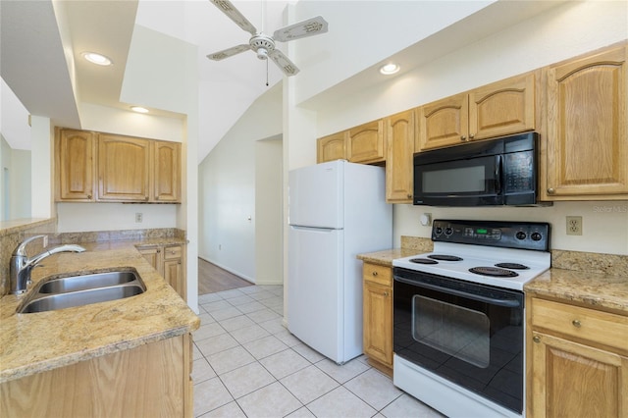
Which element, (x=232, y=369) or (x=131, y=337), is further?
(x=232, y=369)

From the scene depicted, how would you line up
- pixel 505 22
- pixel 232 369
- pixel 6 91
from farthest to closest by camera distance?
pixel 6 91 > pixel 232 369 > pixel 505 22

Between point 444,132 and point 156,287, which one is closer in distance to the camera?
point 156,287

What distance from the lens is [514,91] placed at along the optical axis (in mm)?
1674

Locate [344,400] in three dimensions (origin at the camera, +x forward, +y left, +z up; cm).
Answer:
(187, -21, -129)

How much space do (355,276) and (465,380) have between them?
1.02 m

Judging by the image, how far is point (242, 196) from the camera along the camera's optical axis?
5.02 meters

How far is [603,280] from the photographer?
1429mm

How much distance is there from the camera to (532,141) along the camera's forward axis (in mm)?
1563

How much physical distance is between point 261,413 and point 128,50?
249 cm

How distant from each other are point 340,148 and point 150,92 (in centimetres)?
219

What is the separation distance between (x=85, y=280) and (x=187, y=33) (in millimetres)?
2811

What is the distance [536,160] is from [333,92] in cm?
180

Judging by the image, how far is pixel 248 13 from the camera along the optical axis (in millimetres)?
2814

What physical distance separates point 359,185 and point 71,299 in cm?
202

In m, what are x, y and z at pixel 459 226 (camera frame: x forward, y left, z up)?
(2.13, -1.12, -0.13)

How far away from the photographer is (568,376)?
1262 mm

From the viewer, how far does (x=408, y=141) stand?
223cm

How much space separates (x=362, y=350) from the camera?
244 centimetres

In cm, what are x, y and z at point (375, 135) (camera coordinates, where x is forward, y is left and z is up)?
(248, -55, 65)

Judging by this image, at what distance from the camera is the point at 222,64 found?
11.9ft

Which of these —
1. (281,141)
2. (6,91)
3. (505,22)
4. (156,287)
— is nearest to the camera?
(156,287)

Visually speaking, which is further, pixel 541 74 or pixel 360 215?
pixel 360 215
